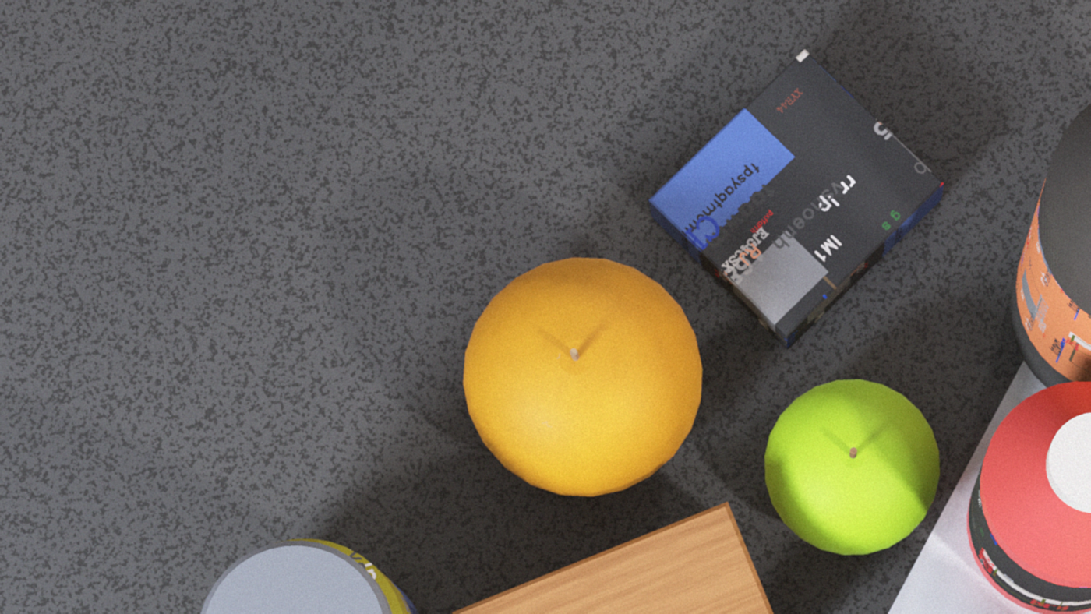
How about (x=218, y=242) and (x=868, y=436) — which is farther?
(x=218, y=242)

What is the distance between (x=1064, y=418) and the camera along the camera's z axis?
41.94 inches

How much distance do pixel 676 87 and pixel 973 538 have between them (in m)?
0.203

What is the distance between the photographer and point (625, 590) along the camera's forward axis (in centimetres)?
112.9

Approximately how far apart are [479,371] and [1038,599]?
209 mm

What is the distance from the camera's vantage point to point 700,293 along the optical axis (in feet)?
3.990

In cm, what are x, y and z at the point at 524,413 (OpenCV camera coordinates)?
(-0.7, 3.7, 114.0)

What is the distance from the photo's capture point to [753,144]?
1195 millimetres

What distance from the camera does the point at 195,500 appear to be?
3.989 ft

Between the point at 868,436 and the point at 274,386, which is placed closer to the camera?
the point at 868,436

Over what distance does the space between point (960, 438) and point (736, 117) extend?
0.141 metres

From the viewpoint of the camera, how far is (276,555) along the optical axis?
1107mm

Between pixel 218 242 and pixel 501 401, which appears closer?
pixel 501 401

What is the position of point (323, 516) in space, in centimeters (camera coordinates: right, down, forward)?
(-8.1, 7.7, 121.1)

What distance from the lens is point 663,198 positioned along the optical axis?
47.02 inches

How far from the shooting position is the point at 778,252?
1.187 metres
